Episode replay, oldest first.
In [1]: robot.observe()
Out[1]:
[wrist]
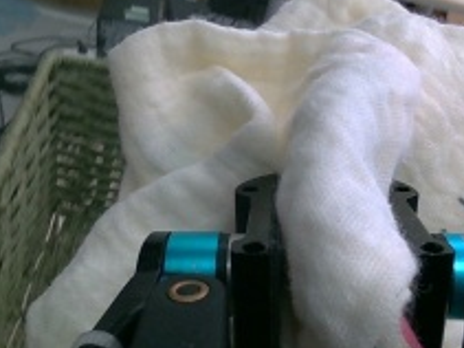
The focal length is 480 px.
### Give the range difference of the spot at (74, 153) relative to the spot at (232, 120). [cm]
The gap is 16.3 centimeters.

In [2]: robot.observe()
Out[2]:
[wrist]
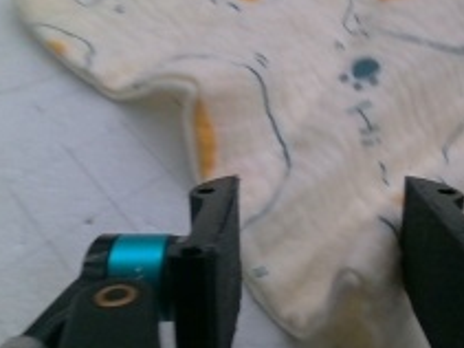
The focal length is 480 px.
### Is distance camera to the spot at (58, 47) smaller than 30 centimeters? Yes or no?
yes

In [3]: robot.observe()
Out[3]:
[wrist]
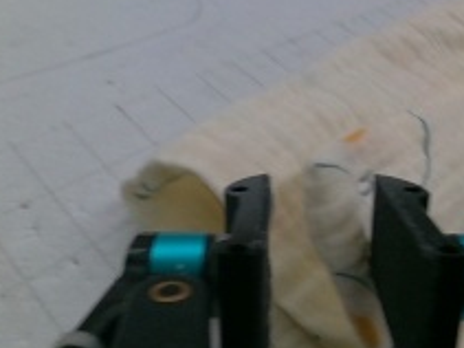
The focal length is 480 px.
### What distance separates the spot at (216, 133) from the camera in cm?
15.9 centimeters, roughly.

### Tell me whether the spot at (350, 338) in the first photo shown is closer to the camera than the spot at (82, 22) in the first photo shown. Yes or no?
yes

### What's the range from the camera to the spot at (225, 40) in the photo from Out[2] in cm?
That's 19.3 centimeters.

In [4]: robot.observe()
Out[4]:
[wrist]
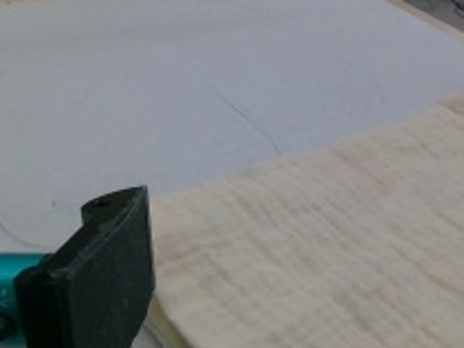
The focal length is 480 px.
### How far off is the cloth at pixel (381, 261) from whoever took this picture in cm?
The camera is 21.5 centimeters from the cloth at pixel (381, 261).

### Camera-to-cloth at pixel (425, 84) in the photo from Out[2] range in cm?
17.2 centimeters from the camera.

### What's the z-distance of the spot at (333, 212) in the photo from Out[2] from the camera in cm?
Around 13.2 centimeters.

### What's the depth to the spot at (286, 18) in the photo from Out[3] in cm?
25.5 centimeters or so.

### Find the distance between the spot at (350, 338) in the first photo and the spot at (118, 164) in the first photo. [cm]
Approximately 25.6 centimeters.

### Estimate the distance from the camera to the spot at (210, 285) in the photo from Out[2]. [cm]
The camera is 7.1 centimeters from the spot at (210, 285) in the photo from Out[2].

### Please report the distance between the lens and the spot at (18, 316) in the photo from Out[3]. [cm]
The camera is 12.6 centimeters from the spot at (18, 316) in the photo from Out[3].

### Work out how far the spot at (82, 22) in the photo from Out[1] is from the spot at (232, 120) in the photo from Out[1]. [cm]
Estimated: 235.0 centimeters.

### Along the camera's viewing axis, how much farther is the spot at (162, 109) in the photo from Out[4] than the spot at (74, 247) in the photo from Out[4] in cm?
About 20.5 centimeters.

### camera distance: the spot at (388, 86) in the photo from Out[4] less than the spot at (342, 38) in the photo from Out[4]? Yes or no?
yes

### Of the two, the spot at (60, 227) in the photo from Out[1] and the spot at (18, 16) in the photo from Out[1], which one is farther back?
That's the spot at (18, 16) in the photo from Out[1].

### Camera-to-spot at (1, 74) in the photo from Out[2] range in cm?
It's 17.1 centimeters away.

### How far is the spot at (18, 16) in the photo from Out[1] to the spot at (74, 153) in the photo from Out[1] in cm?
~216.4 centimeters

